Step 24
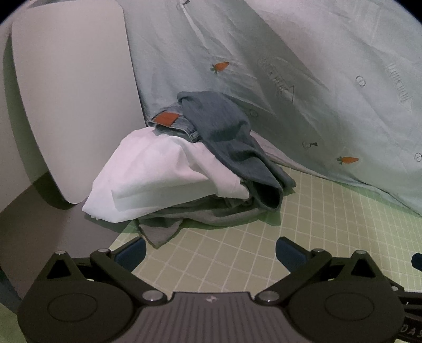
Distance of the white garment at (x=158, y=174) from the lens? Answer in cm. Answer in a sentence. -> It's about 37.1 centimeters away.
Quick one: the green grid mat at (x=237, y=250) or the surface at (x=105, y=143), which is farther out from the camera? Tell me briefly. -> Looks like the surface at (x=105, y=143).
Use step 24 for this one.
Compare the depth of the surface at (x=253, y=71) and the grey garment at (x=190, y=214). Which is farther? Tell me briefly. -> Probably the surface at (x=253, y=71).
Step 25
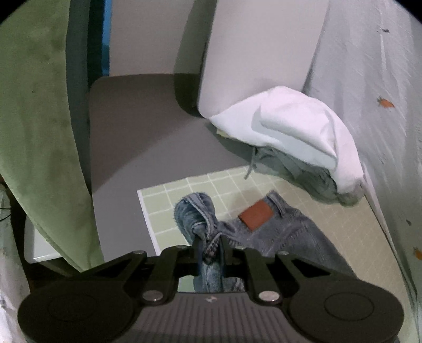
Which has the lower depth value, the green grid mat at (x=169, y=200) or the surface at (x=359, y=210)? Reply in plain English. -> The green grid mat at (x=169, y=200), by the look of it.
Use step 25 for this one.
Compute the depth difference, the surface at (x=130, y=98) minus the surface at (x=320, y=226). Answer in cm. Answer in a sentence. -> The gap is 11.3 centimeters.
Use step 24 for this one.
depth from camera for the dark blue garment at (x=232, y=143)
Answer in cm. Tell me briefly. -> About 44.0 centimeters.
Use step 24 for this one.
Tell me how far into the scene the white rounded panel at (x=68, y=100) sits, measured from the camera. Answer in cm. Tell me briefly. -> Looks like 36.8 centimeters.
